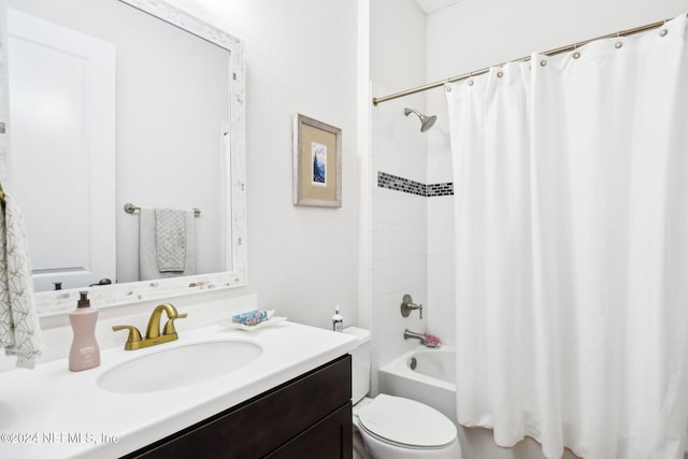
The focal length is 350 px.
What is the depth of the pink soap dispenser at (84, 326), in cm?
77.2
